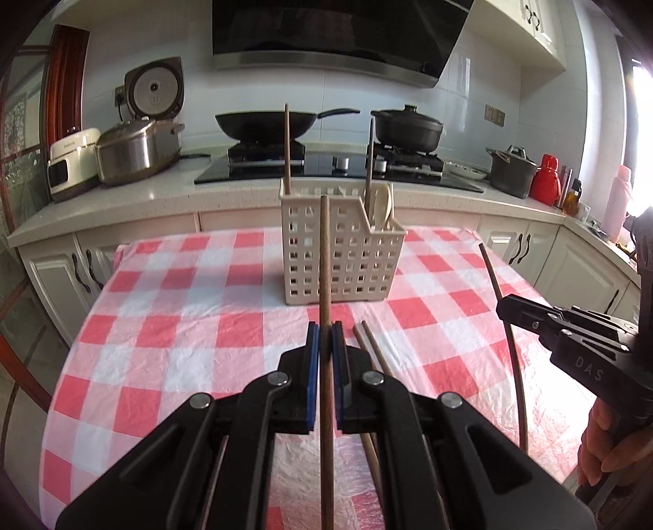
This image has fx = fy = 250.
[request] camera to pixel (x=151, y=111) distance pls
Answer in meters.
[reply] Approximately 0.653 m.
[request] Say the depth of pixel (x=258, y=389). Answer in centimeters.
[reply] Its depth is about 6.9 cm.
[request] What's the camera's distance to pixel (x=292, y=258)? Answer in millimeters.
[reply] Around 287 mm.
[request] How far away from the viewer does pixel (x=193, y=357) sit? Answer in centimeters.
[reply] Somewhere near 23.9 cm.
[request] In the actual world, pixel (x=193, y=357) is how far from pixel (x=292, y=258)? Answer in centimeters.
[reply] 16.2 cm
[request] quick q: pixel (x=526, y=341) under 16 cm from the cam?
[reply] no
